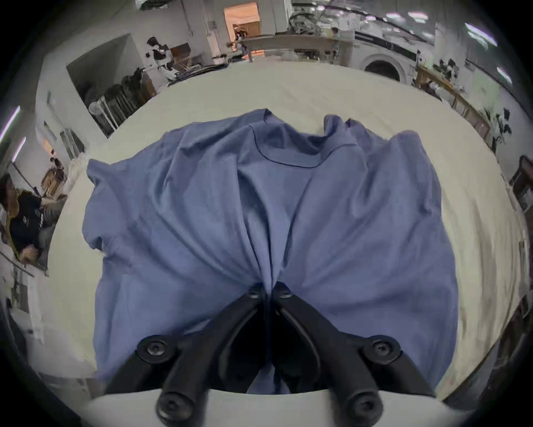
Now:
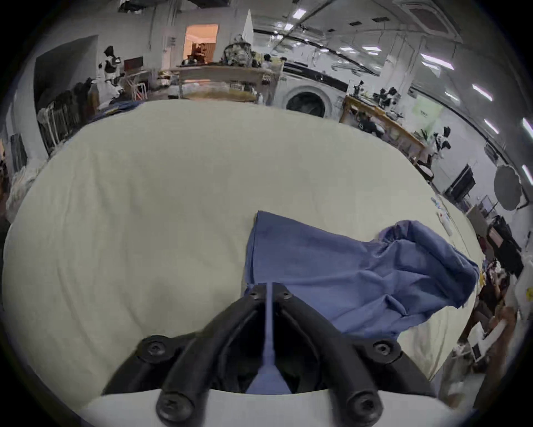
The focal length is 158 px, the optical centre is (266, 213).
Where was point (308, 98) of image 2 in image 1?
[382, 65]
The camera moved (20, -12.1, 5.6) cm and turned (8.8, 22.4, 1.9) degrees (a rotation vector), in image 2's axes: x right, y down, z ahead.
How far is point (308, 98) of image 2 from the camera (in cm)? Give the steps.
Same point in image 1: (382, 65)
Lens distortion: too large to triangulate
Depth by eye ≈ 106.1 cm
